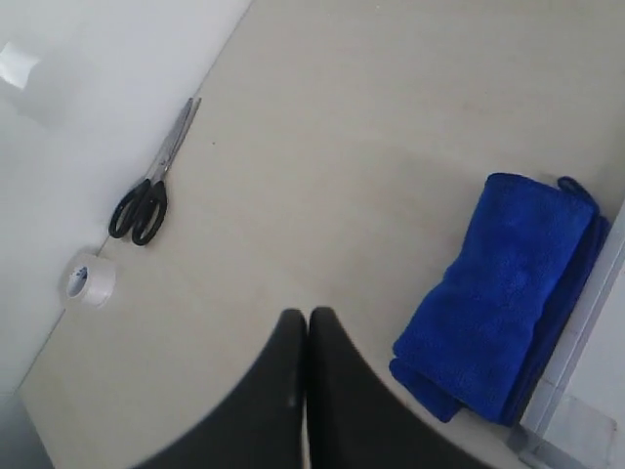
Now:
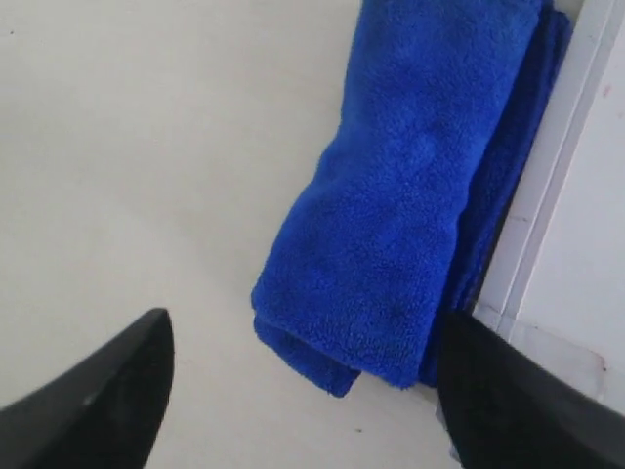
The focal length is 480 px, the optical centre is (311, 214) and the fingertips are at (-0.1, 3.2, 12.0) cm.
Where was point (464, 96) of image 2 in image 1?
[544, 254]
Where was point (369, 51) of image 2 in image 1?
[488, 217]
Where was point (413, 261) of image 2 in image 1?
[506, 343]
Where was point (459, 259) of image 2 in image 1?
[533, 348]
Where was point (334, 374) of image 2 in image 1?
[444, 406]
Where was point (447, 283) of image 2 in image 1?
[524, 361]
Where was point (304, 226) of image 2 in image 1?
[435, 309]
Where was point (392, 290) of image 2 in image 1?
[490, 358]
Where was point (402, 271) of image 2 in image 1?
[498, 347]
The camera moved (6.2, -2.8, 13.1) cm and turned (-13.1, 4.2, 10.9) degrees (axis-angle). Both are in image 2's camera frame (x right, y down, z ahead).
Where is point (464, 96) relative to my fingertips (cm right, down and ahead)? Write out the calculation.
In image 1: (544, 254)
Lens distortion: small
Without the rotation = (544, 254) rotated by (13.1, -4.2, -10.9) degrees = (498, 104)
Disparity in x = 498 - 464 = 34 px
Pixels from centre = 498 - 311 = 187 px
Depth = (focal length * move right - pixels from centre * move ahead) / disparity = (480 * 6.2 - 187 * 13.1) / 34 = (2976 - 2449.7) / 34 = 526.3 / 34 = 15.5 cm
Right of the camera = (x - centre x) * depth / focal length = (464 - 311) * 15.5 / 480 = 4.9 cm
Down from the camera = (y - centre y) * depth / focal length = (96 - 214) * 15.5 / 480 = -3.8 cm
Offset = (right, down, depth) - fingertips = (4.9, -3.8, 15.5) - (-0.1, 3.2, 12.0) = (5.0, -7.0, 3.5) cm
Between the fingers? no
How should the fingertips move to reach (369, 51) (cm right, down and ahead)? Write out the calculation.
In image 1: (488, 217)
Lens distortion: small
Without the rotation = (488, 217) rotated by (13.1, -4.2, -10.9) degrees = (441, 76)
Disparity in x = 441 - 369 = 72 px
Pixels from centre = 441 - 311 = 130 px
Depth = (focal length * move right - pixels from centre * move ahead) / disparity = (480 * 6.2 - 130 * 13.1) / 72 = (2976 - 1703) / 72 = 1273 / 72 = 17.7 cm
Right of the camera = (x - centre x) * depth / focal length = (369 - 311) * 17.7 / 480 = 2.1 cm
Down from the camera = (y - centre y) * depth / focal length = (51 - 214) * 17.7 / 480 = -6.0 cm
Offset = (right, down, depth) - fingertips = (2.1, -6.0, 17.7) - (-0.1, 3.2, 12.0) = (2.2, -9.2, 5.7) cm
Between the fingers? no
